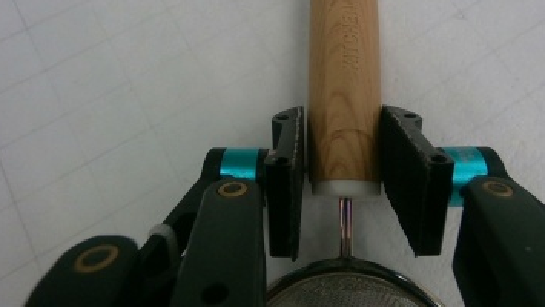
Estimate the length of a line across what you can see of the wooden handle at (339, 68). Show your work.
Physical size ≈ 2.0 cm
Edges: (309, 68), (378, 68)
Size in the image = 378 − 309 = 69 px
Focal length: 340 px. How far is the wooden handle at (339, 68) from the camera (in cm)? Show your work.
Depth = focal length × physical size / size in the image = 340 × 2.0 / 69 = 9.9 cm
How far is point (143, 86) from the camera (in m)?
0.125
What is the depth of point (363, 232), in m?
0.108
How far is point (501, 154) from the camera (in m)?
0.118
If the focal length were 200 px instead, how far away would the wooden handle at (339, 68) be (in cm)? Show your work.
Depth = focal length × physical size / size in the image = 200 × 2.0 / 69 = 5.8 cm
